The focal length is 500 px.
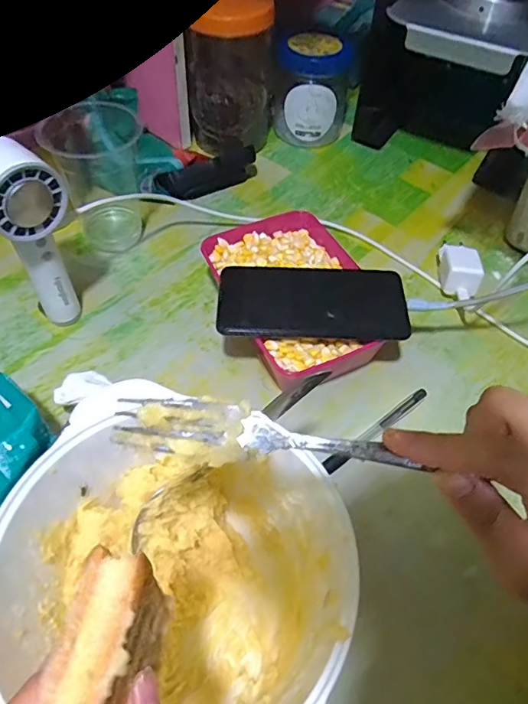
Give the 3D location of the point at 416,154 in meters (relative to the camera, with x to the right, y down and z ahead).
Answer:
(0.198, -0.257, 0.652)

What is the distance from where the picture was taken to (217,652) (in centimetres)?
31.1

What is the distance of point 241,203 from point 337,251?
0.171 m

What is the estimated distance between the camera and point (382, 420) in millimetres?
412

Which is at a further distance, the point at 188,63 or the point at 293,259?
the point at 188,63

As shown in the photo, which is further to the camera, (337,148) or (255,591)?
(337,148)

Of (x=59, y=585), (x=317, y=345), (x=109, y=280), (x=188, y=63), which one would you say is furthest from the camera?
(x=188, y=63)

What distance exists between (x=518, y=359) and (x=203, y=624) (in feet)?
1.133

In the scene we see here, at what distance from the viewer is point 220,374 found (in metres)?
0.445

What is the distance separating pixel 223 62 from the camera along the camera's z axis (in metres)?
0.564

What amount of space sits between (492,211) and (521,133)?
0.179 metres

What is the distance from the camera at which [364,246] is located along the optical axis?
547 mm

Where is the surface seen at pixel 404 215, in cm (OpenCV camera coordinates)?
(16.5, -16.0, 59.0)

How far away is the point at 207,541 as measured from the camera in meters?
0.332

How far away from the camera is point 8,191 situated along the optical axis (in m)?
0.341

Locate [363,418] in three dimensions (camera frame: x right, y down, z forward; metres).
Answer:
(0.082, 0.055, 0.417)

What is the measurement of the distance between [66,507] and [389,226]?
442mm

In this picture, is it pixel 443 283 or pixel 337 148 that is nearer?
pixel 443 283

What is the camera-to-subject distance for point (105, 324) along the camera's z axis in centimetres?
47.3

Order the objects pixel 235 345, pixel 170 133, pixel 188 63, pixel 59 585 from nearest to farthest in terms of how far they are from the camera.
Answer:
pixel 59 585
pixel 235 345
pixel 188 63
pixel 170 133

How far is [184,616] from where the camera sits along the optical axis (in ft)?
1.043

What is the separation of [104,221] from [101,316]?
12.5 cm

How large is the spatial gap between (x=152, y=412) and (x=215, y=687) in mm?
210
